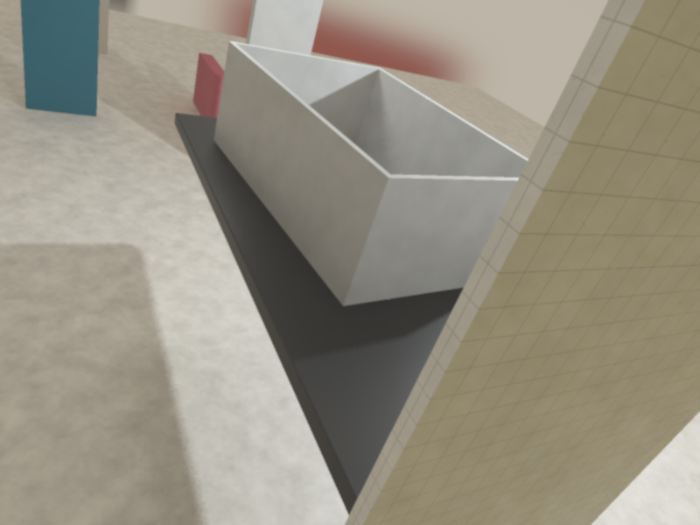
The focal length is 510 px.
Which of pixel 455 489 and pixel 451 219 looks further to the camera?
pixel 451 219

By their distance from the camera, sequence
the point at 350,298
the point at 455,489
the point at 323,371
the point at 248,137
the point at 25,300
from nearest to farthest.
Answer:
1. the point at 455,489
2. the point at 323,371
3. the point at 350,298
4. the point at 248,137
5. the point at 25,300

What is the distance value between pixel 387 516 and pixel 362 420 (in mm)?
124

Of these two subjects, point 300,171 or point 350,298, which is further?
point 300,171

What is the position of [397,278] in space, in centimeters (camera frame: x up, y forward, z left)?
(-2.6, 81.3, -7.6)

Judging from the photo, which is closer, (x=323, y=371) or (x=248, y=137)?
(x=323, y=371)

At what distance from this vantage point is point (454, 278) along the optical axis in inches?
35.49

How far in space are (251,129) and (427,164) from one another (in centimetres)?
40.5

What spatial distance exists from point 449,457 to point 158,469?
94.2 centimetres

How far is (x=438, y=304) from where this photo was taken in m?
0.86

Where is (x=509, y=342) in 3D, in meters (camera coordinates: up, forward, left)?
(-0.062, 0.394, -0.124)

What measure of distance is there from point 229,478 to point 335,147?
86.9 centimetres

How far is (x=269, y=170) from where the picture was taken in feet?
3.12

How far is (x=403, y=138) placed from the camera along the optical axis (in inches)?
47.87

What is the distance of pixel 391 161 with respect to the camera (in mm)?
1259

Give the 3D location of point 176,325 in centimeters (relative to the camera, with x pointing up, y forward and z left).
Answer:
(-19.8, 158.6, 54.2)

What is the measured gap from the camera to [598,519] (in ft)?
4.71

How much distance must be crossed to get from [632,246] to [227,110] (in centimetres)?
90.3

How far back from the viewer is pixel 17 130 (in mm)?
2317

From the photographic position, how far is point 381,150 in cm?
128.9

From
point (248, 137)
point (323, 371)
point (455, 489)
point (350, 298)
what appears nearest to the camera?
point (455, 489)

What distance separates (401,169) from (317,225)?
1.553 ft

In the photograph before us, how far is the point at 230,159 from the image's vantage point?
109.6 cm
